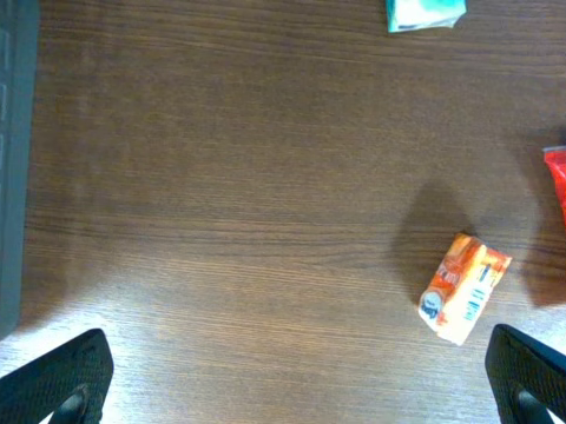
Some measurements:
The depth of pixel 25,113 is 325 millimetres.
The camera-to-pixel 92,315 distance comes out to 354 millimetres.
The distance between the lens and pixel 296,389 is 345 millimetres.
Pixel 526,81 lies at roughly 297 millimetres from the camera.
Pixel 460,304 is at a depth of 268 millimetres.
